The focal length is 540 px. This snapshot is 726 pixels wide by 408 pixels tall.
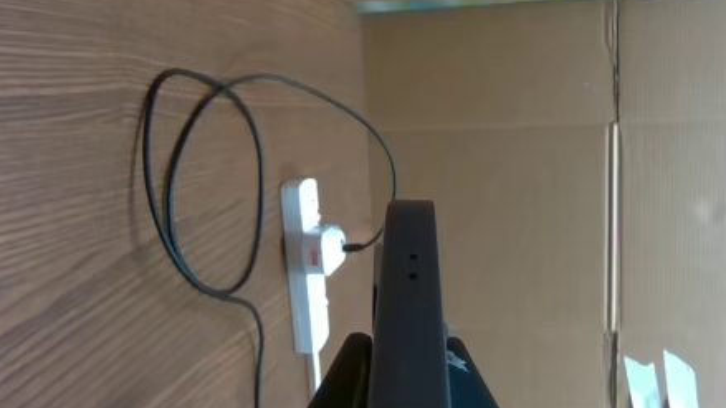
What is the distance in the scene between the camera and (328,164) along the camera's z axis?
2.546ft

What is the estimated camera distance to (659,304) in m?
0.926

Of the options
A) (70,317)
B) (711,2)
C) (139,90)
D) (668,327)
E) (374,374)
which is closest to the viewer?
(374,374)

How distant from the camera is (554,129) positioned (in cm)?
90.8

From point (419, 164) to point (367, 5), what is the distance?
29.7 centimetres

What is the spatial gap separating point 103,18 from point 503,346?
2.871 feet

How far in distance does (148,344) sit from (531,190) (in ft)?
2.346

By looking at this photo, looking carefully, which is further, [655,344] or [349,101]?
[655,344]

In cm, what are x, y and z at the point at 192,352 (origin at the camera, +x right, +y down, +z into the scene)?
(-13.6, 11.9, 45.4)

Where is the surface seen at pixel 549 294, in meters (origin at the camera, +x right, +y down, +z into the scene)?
(0.343, 0.166, 0.969)

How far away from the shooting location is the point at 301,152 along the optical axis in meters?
0.679

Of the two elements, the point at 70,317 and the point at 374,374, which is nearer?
the point at 374,374

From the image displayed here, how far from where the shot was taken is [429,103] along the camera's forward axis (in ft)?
3.133

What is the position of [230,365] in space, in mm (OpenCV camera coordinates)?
(-119, 147, 513)

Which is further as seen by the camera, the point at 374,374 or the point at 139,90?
the point at 139,90

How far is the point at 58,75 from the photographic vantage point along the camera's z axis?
1.057ft

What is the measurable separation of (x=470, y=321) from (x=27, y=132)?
850 millimetres

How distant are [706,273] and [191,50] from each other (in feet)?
2.959

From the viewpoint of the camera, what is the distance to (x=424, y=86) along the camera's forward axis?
951mm

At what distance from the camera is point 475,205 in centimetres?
97.0

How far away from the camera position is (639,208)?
2.955 ft

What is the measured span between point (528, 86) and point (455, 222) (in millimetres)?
276

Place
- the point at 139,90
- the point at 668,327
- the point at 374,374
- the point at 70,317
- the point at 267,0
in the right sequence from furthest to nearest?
the point at 668,327 > the point at 267,0 > the point at 139,90 > the point at 70,317 > the point at 374,374
